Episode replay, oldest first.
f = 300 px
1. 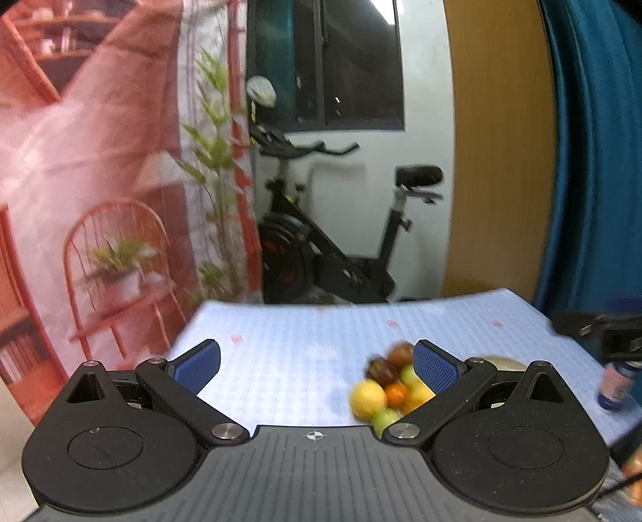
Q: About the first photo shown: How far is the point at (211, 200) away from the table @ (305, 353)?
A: 803 millimetres
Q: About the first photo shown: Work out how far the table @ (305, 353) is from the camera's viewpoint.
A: 568 millimetres
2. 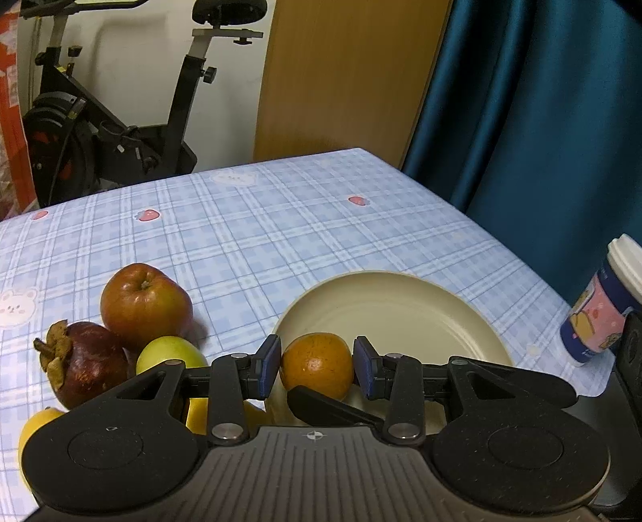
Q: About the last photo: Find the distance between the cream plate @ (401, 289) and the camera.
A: 250 millimetres
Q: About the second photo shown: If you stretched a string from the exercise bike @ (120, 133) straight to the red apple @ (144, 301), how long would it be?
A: 775 millimetres
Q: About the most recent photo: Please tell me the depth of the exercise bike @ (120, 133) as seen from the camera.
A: 634 millimetres
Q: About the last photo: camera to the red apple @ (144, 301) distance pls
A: 154 millimetres
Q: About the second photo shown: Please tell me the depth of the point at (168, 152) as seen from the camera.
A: 812 millimetres
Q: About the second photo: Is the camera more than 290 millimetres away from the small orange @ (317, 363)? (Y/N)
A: N
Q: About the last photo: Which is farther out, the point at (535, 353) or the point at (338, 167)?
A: the point at (338, 167)
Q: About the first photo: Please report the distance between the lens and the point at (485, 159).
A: 683 millimetres
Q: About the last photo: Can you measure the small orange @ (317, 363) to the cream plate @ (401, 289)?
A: 135 millimetres
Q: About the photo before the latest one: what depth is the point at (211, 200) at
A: 1107 millimetres
